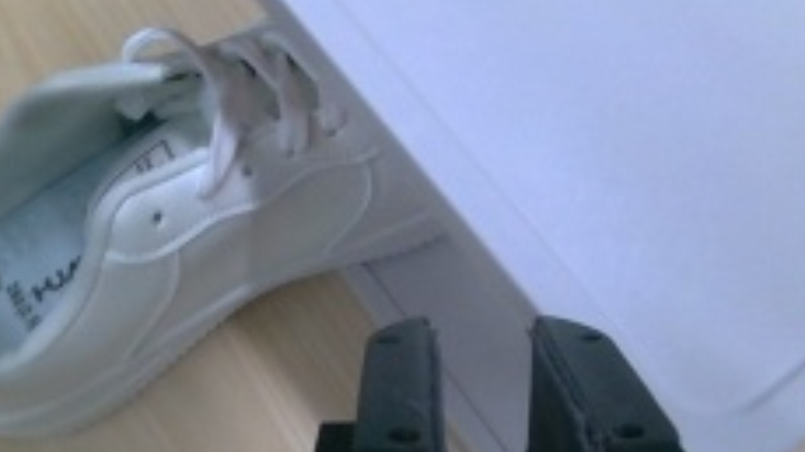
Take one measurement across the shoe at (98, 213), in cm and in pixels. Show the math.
Real span ≈ 10.0 cm
Edges: (32, 89), (174, 355)
Apparent span = sqrt((174 - 32)^2 + (355 - 89)^2) = 302 px
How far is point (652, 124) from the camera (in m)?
0.15
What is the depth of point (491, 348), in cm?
30.9
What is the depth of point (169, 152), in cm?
25.1
